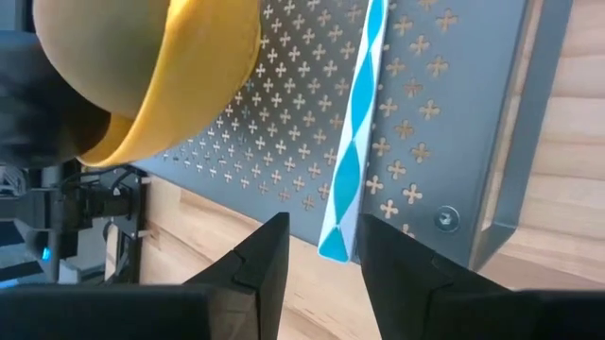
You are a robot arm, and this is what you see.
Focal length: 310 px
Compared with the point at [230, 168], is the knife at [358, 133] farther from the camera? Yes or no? no
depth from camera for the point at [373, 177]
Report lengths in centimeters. That's 12.9 cm.
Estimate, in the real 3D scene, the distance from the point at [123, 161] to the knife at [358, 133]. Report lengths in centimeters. approx 9.9 cm
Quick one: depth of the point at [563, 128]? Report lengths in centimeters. I'd estimate 20.6 cm.
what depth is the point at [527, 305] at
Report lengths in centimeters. I'd estimate 3.8 cm.
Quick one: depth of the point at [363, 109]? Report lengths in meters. Its depth is about 0.121 m.
